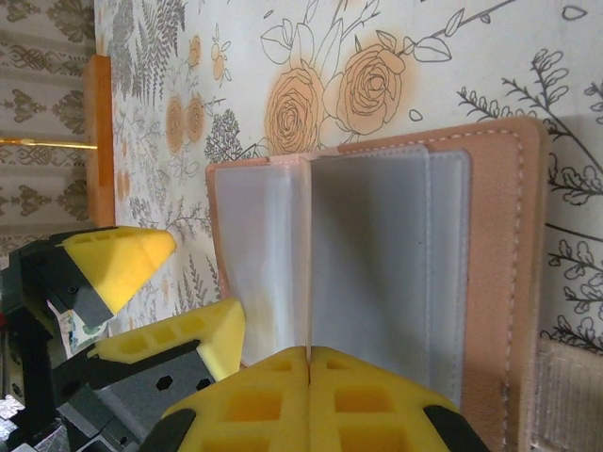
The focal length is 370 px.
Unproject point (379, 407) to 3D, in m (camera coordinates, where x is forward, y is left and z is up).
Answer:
(0.072, -0.015, -0.036)

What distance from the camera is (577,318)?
7.1 cm

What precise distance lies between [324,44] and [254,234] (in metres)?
0.080

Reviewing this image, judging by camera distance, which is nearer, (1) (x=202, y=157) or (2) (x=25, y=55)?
(1) (x=202, y=157)

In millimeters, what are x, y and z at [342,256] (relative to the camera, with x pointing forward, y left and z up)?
(116, -12, -10)

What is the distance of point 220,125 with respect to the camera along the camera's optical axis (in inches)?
7.73

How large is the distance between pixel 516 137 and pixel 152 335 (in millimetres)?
139

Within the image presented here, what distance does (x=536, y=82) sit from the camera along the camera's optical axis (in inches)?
2.92

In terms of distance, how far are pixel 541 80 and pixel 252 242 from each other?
0.119 meters

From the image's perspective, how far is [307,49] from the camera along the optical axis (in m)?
0.133

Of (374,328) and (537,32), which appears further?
(374,328)

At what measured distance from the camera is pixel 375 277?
0.350ft

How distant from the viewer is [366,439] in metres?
0.059

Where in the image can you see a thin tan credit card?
(309, 274)

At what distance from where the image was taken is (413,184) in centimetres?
9.5

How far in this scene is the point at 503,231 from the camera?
77 millimetres

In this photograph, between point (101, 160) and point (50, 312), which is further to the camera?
point (101, 160)

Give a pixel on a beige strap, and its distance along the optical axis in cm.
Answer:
[565,395], 7.3 cm
